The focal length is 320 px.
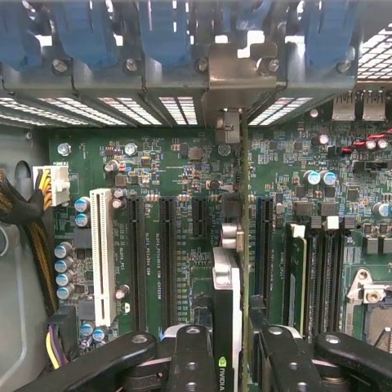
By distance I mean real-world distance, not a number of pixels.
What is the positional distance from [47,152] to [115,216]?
6.3 cm

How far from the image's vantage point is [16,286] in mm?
184

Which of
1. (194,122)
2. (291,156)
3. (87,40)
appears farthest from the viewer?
(291,156)

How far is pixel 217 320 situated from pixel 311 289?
10.7 cm

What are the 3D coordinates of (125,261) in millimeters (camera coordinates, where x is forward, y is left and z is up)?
(211, 46, -43)

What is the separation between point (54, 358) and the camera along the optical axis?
183 mm

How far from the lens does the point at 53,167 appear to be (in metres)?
0.188

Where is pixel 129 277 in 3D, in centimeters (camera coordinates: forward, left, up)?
(21.2, 4.4, -5.4)

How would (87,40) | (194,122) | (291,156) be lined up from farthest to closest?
(291,156), (194,122), (87,40)

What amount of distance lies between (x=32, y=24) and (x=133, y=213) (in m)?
0.129

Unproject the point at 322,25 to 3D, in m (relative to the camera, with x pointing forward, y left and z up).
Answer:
(0.076, -0.030, 0.041)

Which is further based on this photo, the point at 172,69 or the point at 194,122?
the point at 194,122

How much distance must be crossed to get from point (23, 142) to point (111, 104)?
0.096m

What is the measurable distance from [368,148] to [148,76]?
0.501 ft

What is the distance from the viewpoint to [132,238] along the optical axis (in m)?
0.205

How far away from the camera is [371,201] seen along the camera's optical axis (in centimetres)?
20.2

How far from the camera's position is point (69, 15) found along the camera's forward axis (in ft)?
0.249

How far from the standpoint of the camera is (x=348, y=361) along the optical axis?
0.086 m

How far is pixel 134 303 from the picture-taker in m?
0.212

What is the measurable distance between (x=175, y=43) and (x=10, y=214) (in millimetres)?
110

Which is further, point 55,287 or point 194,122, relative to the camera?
point 55,287

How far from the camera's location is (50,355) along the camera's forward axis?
185 mm

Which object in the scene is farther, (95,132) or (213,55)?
(95,132)
